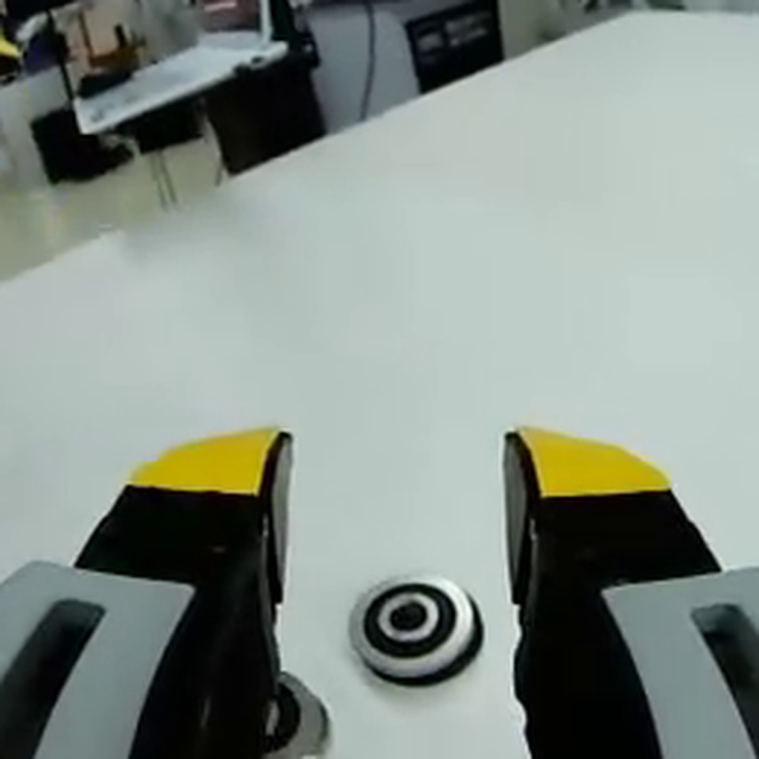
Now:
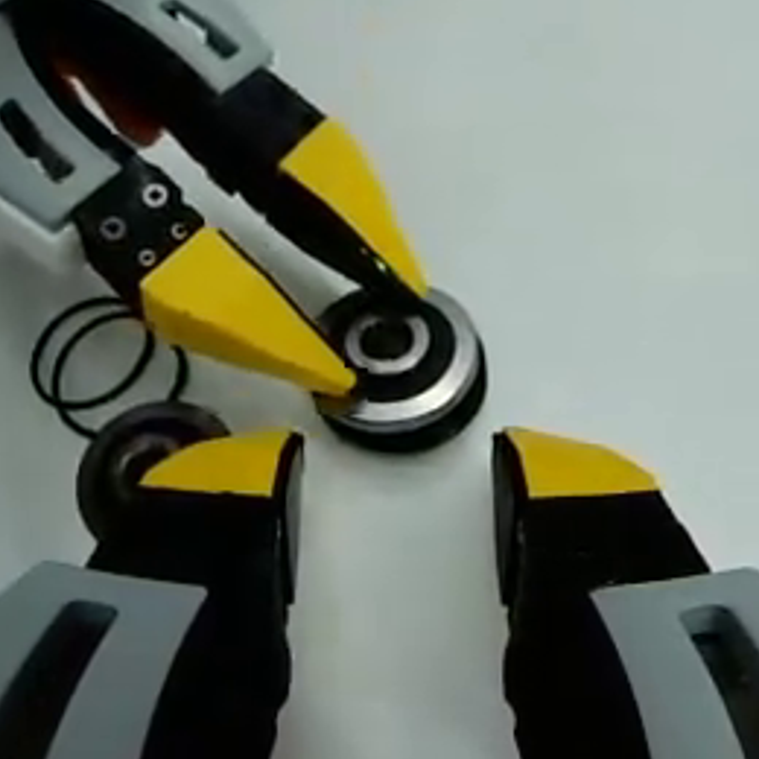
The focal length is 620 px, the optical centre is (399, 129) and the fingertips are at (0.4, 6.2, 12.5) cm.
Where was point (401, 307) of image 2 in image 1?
[418, 592]
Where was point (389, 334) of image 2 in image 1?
[410, 612]
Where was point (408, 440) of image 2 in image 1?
[426, 679]
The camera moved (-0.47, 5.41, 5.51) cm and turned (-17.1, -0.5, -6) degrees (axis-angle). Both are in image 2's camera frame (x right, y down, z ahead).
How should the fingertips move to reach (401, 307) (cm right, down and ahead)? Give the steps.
Match in image 1: (418, 592)
Lens distortion: too large to triangulate
Depth by eye: about 14.4 cm
Right of the camera: about 0.1 cm
Down from the camera: about 4.3 cm
Offset = (right, down, depth) - fingertips = (0.1, 4.3, 14.4) - (0.4, 6.2, 12.5) = (-0.3, -1.9, 1.9) cm
If I closed now, would that point be between the fingertips? no
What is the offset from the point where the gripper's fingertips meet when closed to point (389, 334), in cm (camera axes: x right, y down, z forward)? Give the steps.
Match in image 1: (410, 612)
Lens distortion: too large to triangulate
Depth by eye: about 14.0 cm
Right of the camera: about -0.2 cm
Down from the camera: about 4.8 cm
Offset = (right, down, depth) - fingertips = (-0.2, 4.8, 14.0) - (0.4, 6.2, 12.5) = (-0.6, -1.4, 1.5) cm
If I closed now, would that point be between the fingertips? maybe
